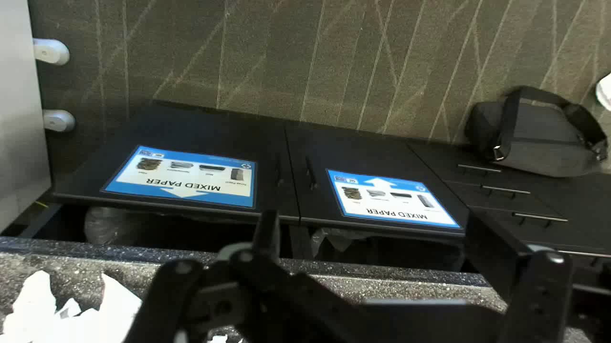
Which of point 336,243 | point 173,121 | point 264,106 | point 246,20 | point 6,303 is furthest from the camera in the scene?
point 264,106

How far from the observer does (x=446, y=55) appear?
1.295 m

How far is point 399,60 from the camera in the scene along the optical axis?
4.231 feet

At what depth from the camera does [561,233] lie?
86.7cm

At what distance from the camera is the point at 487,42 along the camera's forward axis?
1290mm

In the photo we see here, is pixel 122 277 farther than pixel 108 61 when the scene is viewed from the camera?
No

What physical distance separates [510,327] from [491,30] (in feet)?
4.783

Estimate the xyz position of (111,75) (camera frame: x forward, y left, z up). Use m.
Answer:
(1.203, 0.672, 0.338)

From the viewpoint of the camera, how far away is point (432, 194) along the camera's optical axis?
93.6 centimetres

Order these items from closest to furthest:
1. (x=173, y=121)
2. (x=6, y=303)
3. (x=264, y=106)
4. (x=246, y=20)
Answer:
(x=6, y=303) → (x=173, y=121) → (x=246, y=20) → (x=264, y=106)

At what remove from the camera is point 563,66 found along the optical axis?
53.66 inches

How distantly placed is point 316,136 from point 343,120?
8.52 inches

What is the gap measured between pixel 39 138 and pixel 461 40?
149.2 cm

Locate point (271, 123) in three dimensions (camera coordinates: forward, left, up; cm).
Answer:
(124.7, 12.8, 18.0)

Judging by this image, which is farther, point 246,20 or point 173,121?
point 246,20

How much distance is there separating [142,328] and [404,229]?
717 millimetres

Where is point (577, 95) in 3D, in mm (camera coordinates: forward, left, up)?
(1424, -1099, 320)

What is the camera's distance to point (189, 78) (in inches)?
48.90

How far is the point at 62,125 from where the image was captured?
1211 millimetres

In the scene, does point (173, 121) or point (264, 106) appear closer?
point (173, 121)

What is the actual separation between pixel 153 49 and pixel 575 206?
142.8cm

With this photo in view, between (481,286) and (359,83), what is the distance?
0.897 metres

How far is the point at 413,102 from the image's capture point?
1.366 metres
